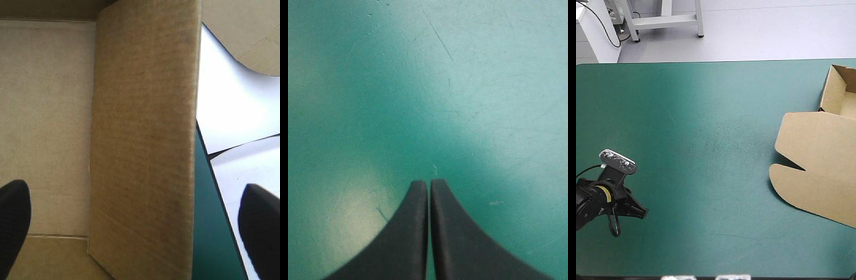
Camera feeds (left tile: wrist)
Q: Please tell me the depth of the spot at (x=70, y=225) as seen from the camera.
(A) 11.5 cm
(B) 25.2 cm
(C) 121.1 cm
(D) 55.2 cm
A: B
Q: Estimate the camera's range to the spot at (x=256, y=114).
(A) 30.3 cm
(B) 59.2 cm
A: A
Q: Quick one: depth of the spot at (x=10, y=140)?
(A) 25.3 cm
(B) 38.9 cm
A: A
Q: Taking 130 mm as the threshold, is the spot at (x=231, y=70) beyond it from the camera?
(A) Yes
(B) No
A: A
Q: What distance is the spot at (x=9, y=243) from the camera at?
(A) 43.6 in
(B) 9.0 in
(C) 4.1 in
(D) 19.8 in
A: C
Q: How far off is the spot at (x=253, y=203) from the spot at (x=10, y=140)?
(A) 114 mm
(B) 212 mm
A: B
